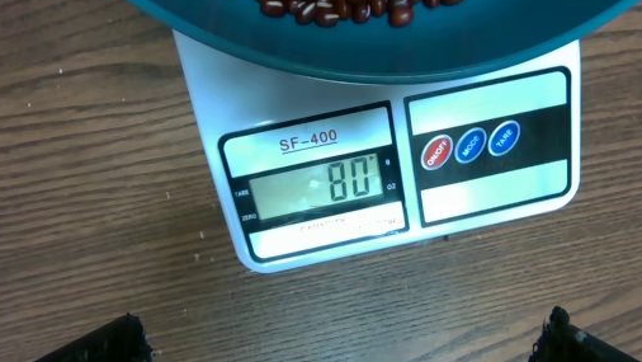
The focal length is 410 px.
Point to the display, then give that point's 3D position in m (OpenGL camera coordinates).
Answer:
(319,184), at (0.000, -0.002, -0.171)

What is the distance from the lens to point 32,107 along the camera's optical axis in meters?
0.18

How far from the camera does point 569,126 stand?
16.6 centimetres

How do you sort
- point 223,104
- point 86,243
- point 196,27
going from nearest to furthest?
point 196,27 → point 223,104 → point 86,243

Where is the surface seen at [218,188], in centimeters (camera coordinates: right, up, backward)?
(-4.1, -0.3, -17.0)

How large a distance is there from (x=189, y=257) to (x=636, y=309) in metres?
0.23

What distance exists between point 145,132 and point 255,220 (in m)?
0.06

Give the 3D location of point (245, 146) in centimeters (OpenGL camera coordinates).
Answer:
(-2.9, 1.3, -16.6)

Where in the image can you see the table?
(71, 194)

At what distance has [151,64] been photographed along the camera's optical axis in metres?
0.18

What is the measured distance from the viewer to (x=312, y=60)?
88 millimetres

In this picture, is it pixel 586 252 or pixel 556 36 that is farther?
pixel 586 252

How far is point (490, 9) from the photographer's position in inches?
4.91

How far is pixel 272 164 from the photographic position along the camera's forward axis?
168mm

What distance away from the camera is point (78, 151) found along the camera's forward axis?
0.606 ft

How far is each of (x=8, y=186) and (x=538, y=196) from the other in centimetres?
23.1

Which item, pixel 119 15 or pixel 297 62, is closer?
pixel 297 62

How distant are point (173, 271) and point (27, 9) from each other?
0.401ft

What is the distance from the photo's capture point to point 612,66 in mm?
181
